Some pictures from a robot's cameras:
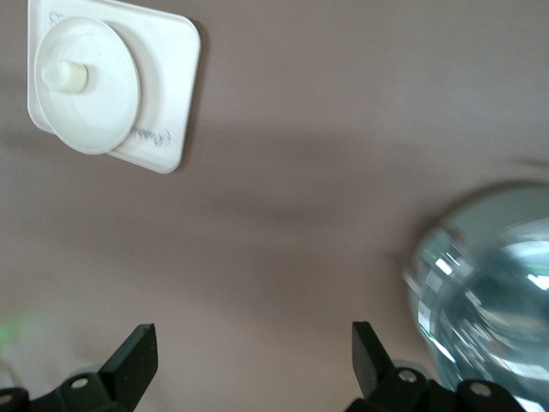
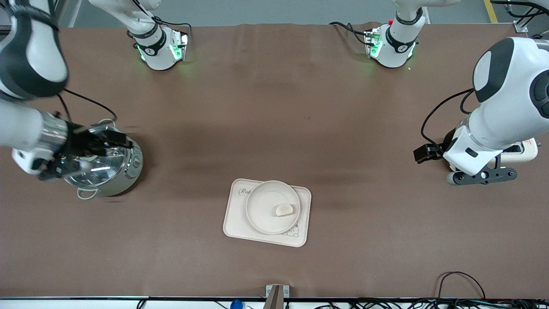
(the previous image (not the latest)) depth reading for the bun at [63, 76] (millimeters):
487
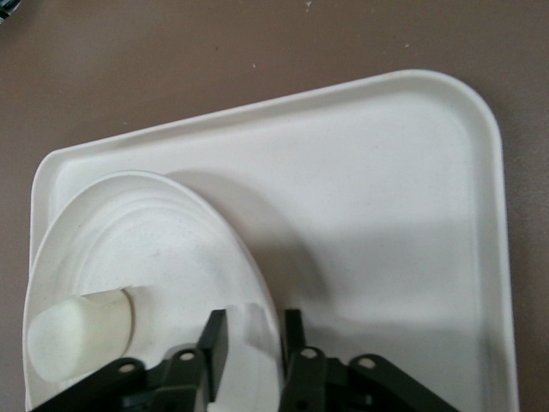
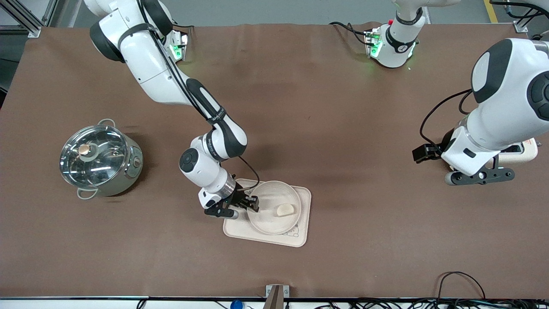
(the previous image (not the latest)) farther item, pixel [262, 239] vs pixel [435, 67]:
pixel [262, 239]
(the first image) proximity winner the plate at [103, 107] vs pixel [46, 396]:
pixel [46, 396]
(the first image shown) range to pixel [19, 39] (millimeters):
549
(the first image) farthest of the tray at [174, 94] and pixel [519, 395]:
tray at [174, 94]
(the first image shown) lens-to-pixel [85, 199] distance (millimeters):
589
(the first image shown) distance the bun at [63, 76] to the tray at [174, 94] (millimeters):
170
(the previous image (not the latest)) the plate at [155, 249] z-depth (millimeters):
191
